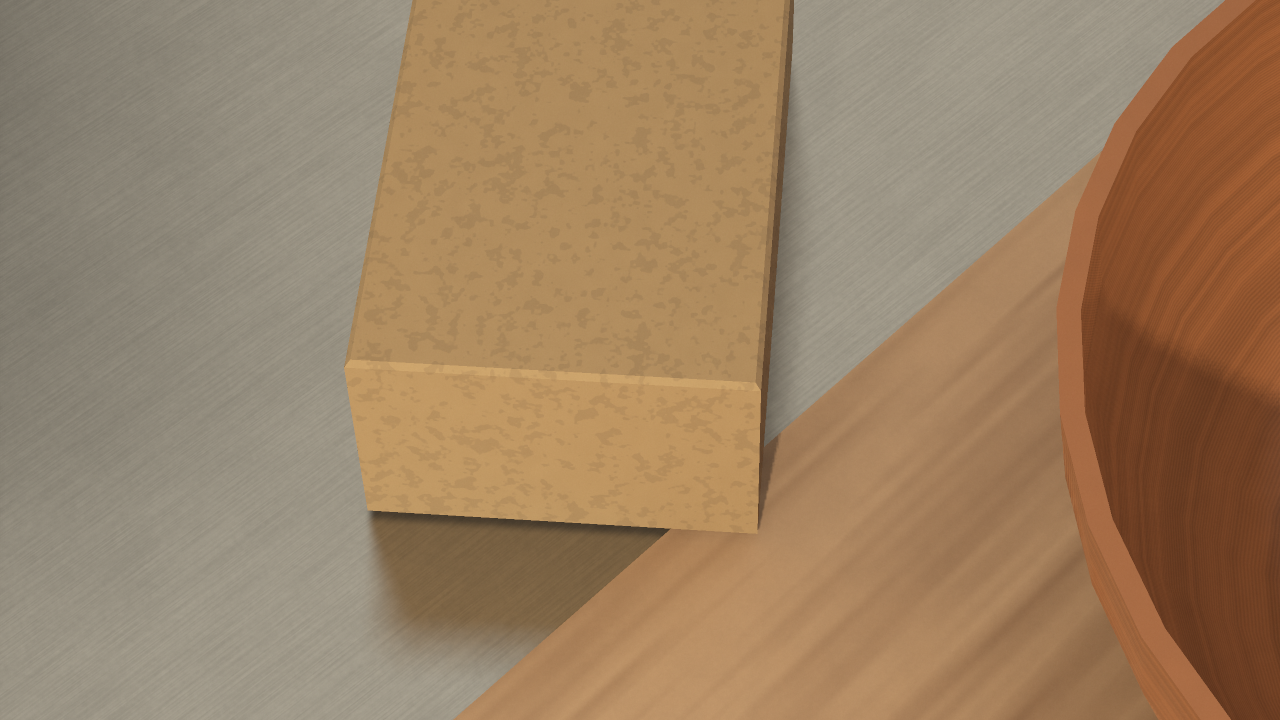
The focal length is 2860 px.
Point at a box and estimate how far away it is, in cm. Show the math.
Position in the image: (575, 263)
Opposite edges: (368, 240), (776, 269)
Size in pixels = sqrt((776 - 368)^2 + (269 - 240)^2) = 409 px
Physical size ≈ 5.7 cm
Depth = focal length * physical size / size in pixels = 2860 * 5.7 / 409 = 39.9 cm
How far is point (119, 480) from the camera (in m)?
0.418
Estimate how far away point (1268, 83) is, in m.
0.396
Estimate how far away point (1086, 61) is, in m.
0.466
